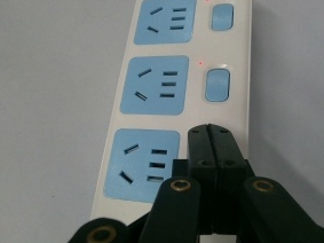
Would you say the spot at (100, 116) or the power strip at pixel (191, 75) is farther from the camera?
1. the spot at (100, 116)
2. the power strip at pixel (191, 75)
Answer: 1.
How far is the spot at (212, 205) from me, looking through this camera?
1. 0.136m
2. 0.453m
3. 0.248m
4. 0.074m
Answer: 4.
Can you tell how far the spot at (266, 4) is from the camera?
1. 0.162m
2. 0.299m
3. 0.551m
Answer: 1.
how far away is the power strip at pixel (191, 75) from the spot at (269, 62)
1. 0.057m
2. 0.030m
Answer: 1.
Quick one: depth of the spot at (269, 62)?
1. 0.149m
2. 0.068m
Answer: 1.
